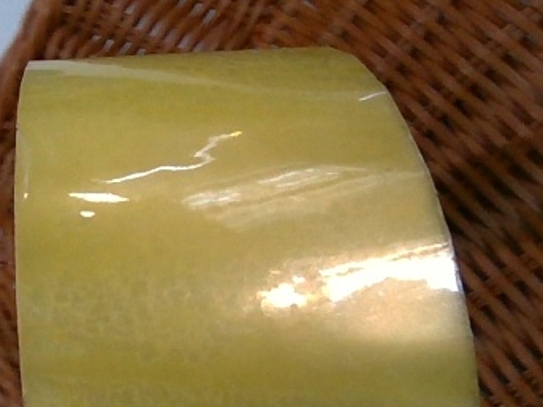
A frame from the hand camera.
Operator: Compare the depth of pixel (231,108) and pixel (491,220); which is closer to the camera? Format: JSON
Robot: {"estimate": "pixel (231,108)"}
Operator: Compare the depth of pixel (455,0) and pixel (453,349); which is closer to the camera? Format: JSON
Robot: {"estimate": "pixel (453,349)"}
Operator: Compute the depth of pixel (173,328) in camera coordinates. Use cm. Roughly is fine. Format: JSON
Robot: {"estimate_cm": 7}
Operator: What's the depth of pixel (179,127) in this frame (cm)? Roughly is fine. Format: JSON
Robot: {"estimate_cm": 8}
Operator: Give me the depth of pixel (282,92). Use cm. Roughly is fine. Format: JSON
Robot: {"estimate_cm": 9}
